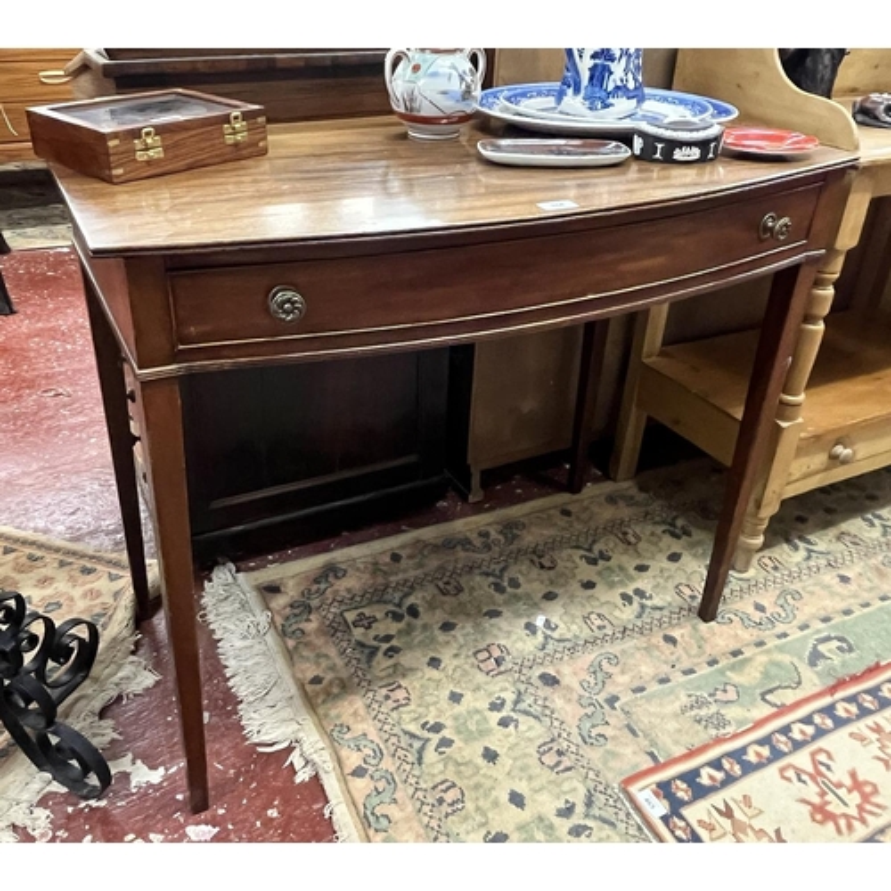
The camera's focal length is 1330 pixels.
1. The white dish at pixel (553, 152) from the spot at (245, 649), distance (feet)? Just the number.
3.2
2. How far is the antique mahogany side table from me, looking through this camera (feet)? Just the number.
5.4
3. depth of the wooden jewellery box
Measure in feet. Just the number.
5.6
